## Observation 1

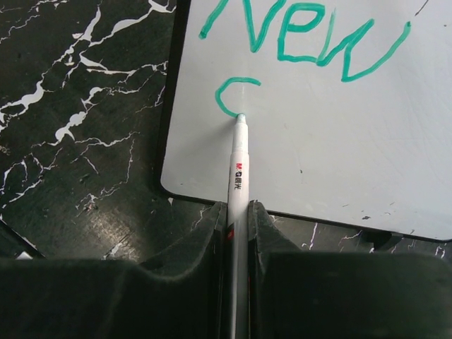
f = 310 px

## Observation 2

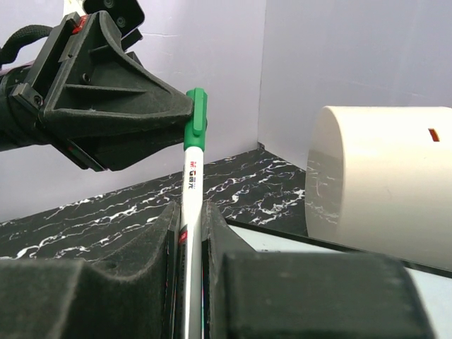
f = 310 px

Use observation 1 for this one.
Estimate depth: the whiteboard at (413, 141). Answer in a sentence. The distance from the camera to the whiteboard at (413, 141) is 7.3 in.
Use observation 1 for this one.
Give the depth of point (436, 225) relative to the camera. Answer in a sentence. Point (436, 225) lies at roughly 10.4 in from the camera.
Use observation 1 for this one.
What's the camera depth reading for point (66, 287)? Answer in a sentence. Measured from the camera, point (66, 287) is 1.3 in away.
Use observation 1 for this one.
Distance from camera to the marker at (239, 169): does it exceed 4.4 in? yep
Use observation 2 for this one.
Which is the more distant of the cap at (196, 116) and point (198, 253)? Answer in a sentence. Of the cap at (196, 116) and point (198, 253), the more remote from the camera is the cap at (196, 116).
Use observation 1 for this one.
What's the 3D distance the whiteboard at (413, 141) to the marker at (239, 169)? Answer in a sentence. The whiteboard at (413, 141) and the marker at (239, 169) sit about 4.7 in from each other.
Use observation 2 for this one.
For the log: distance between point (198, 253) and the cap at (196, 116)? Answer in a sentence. Taking depth into account, point (198, 253) and the cap at (196, 116) are 2.9 in apart.
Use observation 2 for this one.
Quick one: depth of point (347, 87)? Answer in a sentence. Point (347, 87) sits 27.2 in from the camera.
